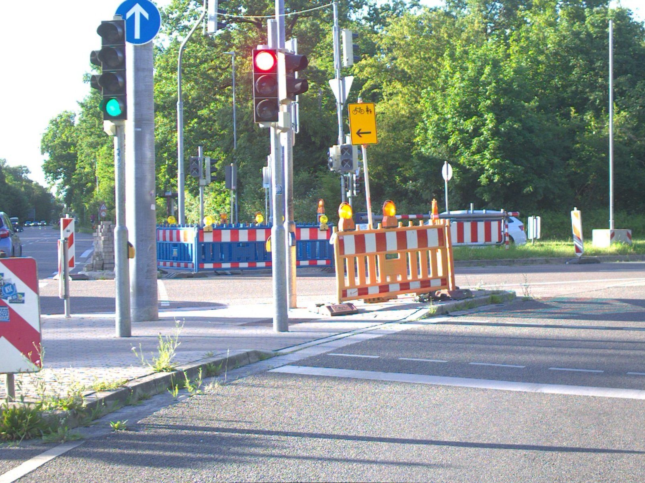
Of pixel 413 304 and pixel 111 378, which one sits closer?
pixel 111 378

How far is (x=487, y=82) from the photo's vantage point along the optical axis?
6212 cm

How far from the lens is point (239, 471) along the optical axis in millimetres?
7793

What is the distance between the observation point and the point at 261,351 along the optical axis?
13.7m

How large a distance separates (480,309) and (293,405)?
355 inches

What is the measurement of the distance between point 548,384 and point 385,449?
3483mm

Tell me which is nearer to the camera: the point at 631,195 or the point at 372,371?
the point at 372,371

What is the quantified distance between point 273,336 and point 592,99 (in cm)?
5986

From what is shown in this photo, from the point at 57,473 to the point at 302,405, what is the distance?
110 inches

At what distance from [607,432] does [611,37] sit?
66475 mm

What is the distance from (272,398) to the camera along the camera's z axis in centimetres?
1058

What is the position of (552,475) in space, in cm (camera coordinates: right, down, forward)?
(130, 132, 782)

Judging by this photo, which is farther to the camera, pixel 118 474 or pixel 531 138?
pixel 531 138

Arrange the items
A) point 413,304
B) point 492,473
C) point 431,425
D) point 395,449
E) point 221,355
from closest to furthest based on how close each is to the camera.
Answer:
point 492,473 → point 395,449 → point 431,425 → point 221,355 → point 413,304

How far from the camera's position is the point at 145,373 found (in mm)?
11213

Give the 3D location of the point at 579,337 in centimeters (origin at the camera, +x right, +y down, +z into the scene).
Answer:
(289, 108, 1556)

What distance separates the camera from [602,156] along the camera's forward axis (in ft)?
219

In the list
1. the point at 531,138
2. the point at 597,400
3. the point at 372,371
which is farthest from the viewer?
the point at 531,138

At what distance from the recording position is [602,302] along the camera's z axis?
2050 centimetres

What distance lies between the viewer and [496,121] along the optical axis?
6178cm

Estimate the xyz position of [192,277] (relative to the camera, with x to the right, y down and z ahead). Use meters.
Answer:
(-2.73, 0.74, 28.90)

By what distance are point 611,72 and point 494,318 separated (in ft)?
186

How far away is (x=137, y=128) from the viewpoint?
15.0m
